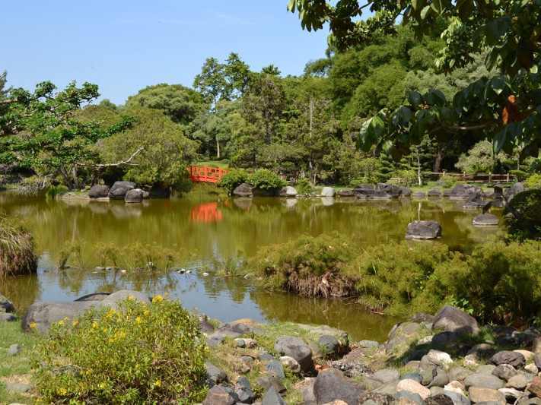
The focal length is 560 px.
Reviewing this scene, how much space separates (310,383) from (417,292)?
4.00 m

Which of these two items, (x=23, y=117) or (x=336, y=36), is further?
(x=23, y=117)

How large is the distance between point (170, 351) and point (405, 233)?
14640 millimetres

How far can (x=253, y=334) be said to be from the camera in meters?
7.08

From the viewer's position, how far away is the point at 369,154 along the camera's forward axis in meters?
39.2

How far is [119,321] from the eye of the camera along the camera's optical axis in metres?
4.72

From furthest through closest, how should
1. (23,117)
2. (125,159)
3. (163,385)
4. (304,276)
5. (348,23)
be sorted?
(125,159)
(304,276)
(23,117)
(348,23)
(163,385)

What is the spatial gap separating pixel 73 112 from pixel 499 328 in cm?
841

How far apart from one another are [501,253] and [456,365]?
3.34m

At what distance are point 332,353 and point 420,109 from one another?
13.4ft

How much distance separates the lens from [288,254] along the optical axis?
35.7ft

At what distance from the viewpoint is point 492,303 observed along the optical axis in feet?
26.6

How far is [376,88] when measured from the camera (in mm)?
39798

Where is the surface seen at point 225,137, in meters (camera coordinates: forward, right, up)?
(46.96, -3.78, 5.45)

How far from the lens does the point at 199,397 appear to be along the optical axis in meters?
4.63

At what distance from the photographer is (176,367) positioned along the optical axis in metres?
4.66

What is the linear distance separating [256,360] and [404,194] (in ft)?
93.9

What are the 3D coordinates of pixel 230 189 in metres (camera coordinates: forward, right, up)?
(34.48, -2.49, 0.80)

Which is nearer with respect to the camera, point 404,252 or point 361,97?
point 404,252

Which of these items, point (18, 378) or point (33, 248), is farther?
point (33, 248)

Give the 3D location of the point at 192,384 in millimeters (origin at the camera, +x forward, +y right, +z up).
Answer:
(4719, -663, -1538)

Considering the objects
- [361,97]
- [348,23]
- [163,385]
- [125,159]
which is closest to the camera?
[163,385]

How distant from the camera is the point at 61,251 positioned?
42.9 ft
